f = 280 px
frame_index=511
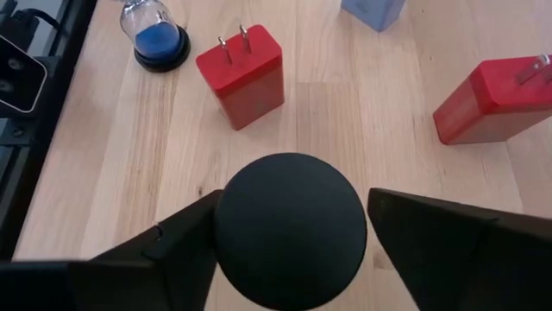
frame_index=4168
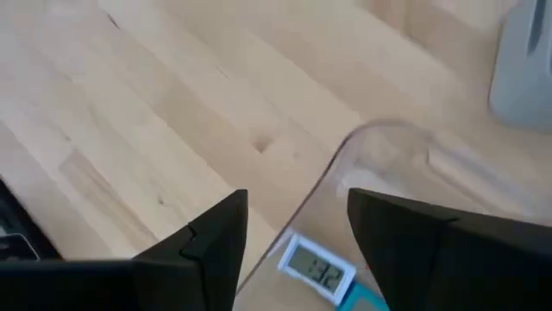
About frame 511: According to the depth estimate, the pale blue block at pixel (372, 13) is 8.5in from the camera.
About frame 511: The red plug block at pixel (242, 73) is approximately 1.8in in width.
